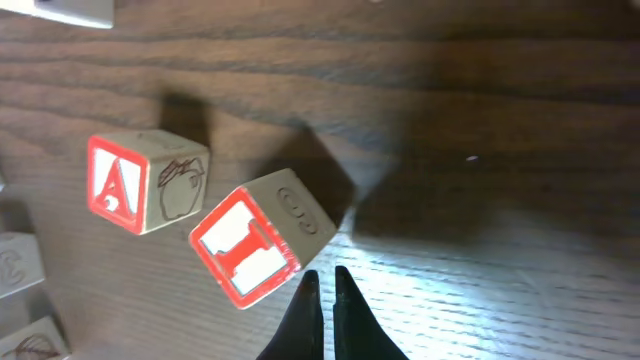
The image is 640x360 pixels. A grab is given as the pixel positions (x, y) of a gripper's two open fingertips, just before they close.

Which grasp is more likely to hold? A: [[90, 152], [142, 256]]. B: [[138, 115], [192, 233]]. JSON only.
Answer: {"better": "B", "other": "misses"}

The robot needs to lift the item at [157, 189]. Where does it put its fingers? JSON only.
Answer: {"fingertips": [[138, 95], [196, 249]]}

